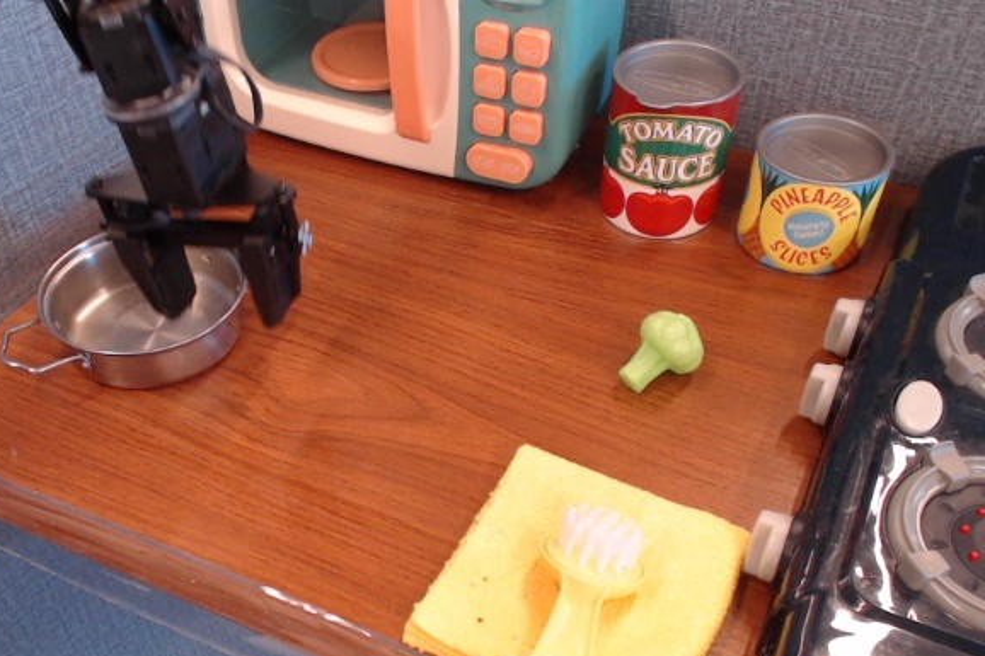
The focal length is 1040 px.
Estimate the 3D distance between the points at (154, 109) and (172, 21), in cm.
3.4
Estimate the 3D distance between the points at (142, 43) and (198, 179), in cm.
5.9
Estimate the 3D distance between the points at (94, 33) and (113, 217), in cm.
10.0
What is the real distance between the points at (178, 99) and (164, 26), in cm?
2.7
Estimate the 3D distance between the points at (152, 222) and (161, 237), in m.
0.008
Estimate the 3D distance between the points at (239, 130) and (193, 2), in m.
0.056
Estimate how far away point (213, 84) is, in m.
0.431
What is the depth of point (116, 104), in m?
0.406
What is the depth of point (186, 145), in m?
0.418
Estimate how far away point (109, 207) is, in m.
0.465
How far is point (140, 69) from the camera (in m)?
0.397
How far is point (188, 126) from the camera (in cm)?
41.7
